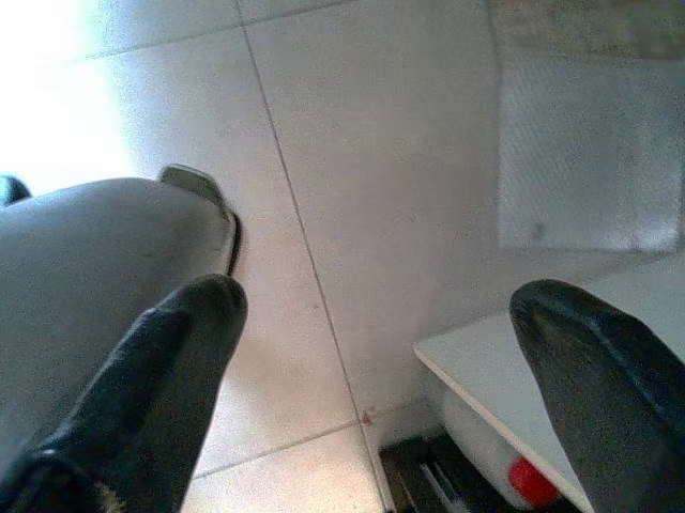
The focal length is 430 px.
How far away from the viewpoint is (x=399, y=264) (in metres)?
0.610

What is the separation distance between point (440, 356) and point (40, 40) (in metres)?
0.629

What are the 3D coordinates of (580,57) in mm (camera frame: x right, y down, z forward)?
(324, -266, 589)

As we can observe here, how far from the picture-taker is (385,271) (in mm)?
610

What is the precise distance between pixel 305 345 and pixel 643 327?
0.566 meters

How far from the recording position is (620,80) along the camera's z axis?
0.598 metres

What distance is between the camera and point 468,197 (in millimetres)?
601

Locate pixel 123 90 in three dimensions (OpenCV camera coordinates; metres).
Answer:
(-0.273, -0.200, 0.534)

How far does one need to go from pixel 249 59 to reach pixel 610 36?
1.606ft

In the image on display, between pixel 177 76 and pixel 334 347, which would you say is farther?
pixel 334 347

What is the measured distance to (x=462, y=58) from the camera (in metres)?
0.577

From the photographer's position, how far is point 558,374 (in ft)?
0.274

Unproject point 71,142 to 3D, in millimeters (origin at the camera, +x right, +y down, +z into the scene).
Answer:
(-336, -134, 531)

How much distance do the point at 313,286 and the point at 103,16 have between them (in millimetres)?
426

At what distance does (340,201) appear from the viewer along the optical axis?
1.932 feet

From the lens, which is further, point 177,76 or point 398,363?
point 398,363

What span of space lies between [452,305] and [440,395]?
5.02 inches

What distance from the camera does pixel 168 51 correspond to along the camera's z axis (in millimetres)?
537

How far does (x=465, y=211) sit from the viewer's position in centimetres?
60.4
